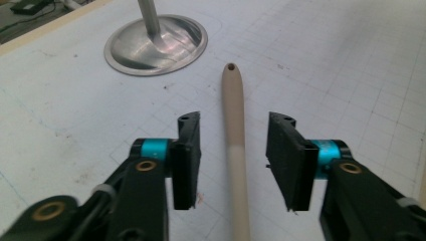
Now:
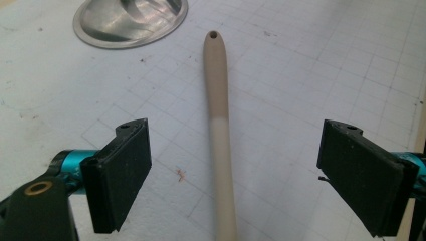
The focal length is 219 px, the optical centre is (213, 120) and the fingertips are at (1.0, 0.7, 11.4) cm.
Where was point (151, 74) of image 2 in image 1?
[173, 101]
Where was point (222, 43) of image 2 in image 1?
[239, 75]
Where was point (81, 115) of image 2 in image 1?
[110, 137]
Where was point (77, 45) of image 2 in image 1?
[107, 71]
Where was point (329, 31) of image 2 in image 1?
[338, 66]
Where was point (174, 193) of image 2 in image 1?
[193, 214]
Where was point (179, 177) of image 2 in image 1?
[198, 199]
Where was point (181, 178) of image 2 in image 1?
[200, 200]
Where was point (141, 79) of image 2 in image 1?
[164, 105]
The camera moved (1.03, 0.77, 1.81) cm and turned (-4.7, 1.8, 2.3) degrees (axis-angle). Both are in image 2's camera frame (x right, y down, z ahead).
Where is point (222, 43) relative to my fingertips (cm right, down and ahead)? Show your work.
Same point in image 1: (239, 75)
Lens distortion: small
Corrected for the turn = (239, 75) rotated by (4.7, -1.8, -2.3) degrees = (230, 55)
Parallax in y = 55 - 43 = 12 px
Pixels from centre = 55 - 120 = -65 px
Depth = (focal length * move down - pixels from centre * move ahead) / parallax = (219 * 0.77 - (-65) * 1.81) / 12 = (168.63 - (-117.65)) / 12 = 286.28 / 12 = 23.9 cm
Right of the camera = (x - centre x) * depth / focal length = (222 - 213) * 23.9 / 219 = 1.0 cm
Down from the camera = (y - centre y) * depth / focal length = (43 - 120) * 23.9 / 219 = -8.4 cm
From the fingertips = (right, down, depth) - fingertips = (1.0, -8.4, 23.9) - (1.0, 0.7, 11.4) = (0.0, -9.1, 12.5) cm
If I closed now, would that point be between the fingertips? no
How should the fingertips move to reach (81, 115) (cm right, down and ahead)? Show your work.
Same point in image 1: (110, 137)
Lens distortion: small
Corrected for the turn = (110, 137) rotated by (4.7, -1.8, -2.3) degrees = (102, 123)
Parallax in x = 102 - 81 = 21 px
Pixels from centre = 102 - 213 = -111 px
Depth = (focal length * move right - pixels from centre * move ahead) / parallax = (219 * 1.03 - (-111) * 1.81) / 21 = (225.57 - (-200.91)) / 21 = 426.48 / 21 = 20.3 cm
Right of the camera = (x - centre x) * depth / focal length = (81 - 213) * 20.3 / 219 = -12.2 cm
Down from the camera = (y - centre y) * depth / focal length = (115 - 120) * 20.3 / 219 = -0.5 cm
From the fingertips = (right, down, depth) - fingertips = (-12.2, -0.5, 20.3) - (1.0, 0.7, 11.4) = (-13.2, -1.2, 8.9) cm
If I closed now, would that point be between the fingertips? no
